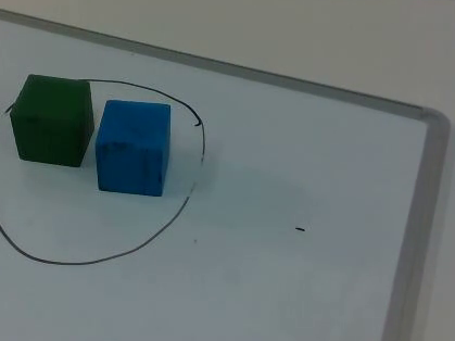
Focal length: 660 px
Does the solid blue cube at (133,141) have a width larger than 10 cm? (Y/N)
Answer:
N.
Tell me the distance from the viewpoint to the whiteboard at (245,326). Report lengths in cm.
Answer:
The whiteboard at (245,326) sits about 42.7 cm away.
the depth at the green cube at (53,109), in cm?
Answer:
The green cube at (53,109) sits about 49.5 cm away.
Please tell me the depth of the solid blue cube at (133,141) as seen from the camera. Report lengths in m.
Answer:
That's 0.467 m.
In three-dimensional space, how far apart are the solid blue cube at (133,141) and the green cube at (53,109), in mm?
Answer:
They're about 71 mm apart.
